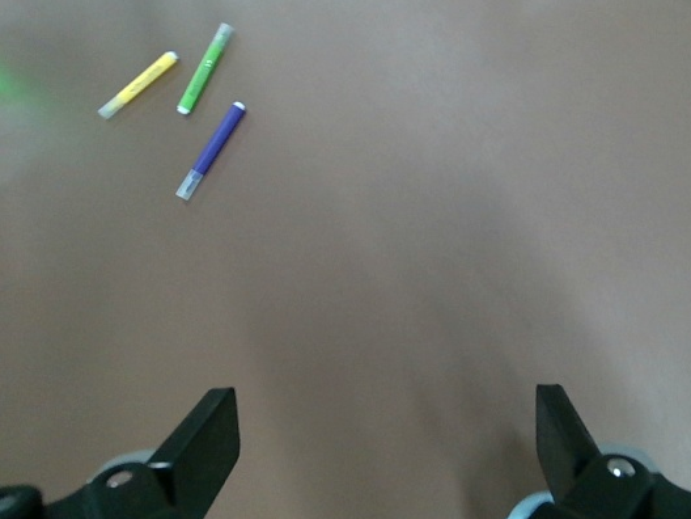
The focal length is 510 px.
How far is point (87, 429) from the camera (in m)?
0.535
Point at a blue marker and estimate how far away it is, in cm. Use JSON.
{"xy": [227, 127], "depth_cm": 60.2}
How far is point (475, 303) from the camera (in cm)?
44.6
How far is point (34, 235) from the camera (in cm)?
66.3
